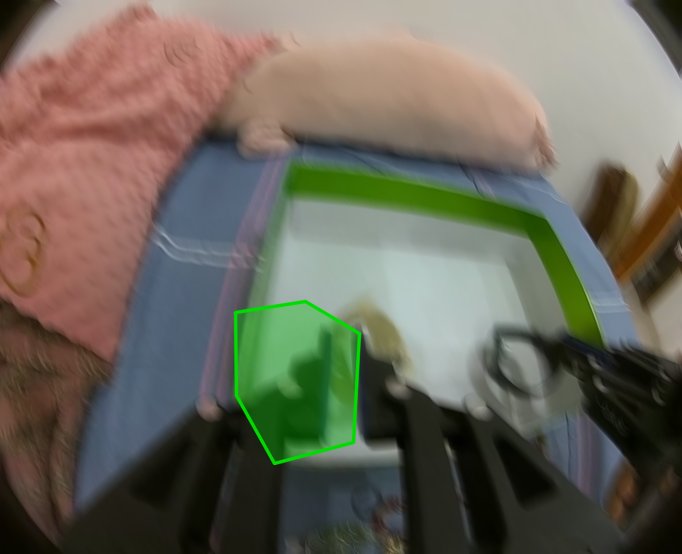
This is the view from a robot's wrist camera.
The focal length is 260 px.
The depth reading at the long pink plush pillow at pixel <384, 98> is 30.3cm.
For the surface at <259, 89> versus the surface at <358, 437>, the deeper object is the surface at <259, 89>.
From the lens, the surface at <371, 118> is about 32.1cm away.
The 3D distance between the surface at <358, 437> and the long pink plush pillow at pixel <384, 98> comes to 38.5cm.
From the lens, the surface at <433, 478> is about 4.3cm away.
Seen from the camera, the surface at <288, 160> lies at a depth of 33.4cm.
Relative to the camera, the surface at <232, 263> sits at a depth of 22.0cm.
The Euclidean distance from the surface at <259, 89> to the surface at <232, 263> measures 27.2cm.
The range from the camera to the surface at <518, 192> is 40.1cm.
